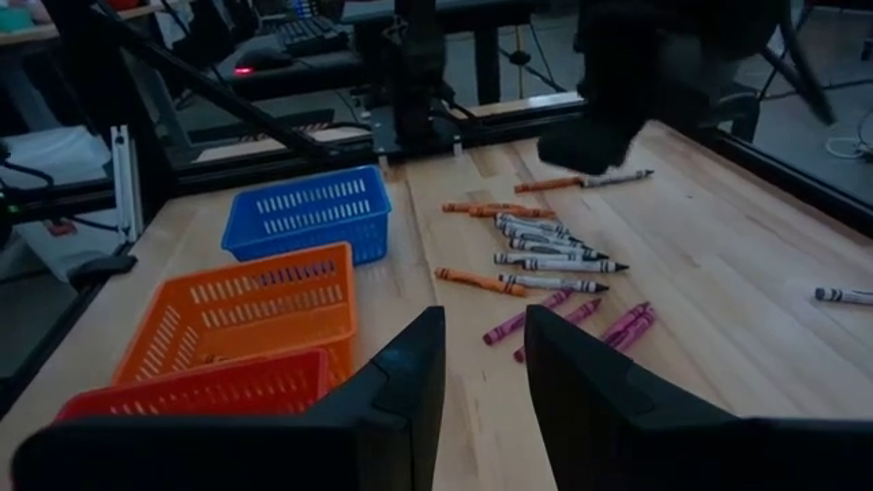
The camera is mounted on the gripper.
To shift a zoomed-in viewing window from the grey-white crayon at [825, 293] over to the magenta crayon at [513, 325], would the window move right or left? left
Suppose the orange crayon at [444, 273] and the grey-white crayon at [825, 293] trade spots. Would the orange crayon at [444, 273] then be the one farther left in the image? no
